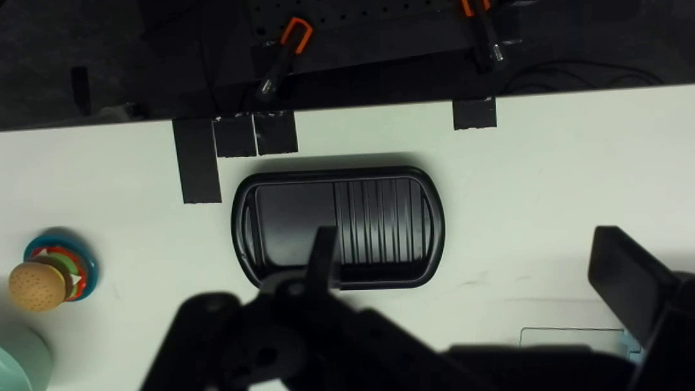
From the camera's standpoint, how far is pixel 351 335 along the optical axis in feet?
0.30

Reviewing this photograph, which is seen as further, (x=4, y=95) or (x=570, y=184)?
(x=4, y=95)

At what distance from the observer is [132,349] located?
68.4 centimetres

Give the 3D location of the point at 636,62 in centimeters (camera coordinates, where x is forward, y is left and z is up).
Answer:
(118.5, -75.9, 35.0)

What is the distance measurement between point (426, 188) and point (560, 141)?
0.17m

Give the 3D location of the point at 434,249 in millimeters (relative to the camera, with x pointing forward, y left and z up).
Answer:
(566, -106, -66)

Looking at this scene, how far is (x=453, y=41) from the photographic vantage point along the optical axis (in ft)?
1.69

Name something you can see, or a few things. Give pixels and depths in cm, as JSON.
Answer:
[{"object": "black tray", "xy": [296, 215], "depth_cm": 59.4}]

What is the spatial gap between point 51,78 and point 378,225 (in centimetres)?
134.4

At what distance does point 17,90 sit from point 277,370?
5.682 ft

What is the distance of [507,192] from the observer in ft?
1.83

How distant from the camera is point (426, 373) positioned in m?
0.08

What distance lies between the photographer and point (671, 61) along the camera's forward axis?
3.851ft

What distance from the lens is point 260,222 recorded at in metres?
0.60

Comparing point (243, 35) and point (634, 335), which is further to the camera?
point (243, 35)

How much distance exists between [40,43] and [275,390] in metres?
1.34

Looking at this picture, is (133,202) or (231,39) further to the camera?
(133,202)

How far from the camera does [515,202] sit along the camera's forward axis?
0.56 meters
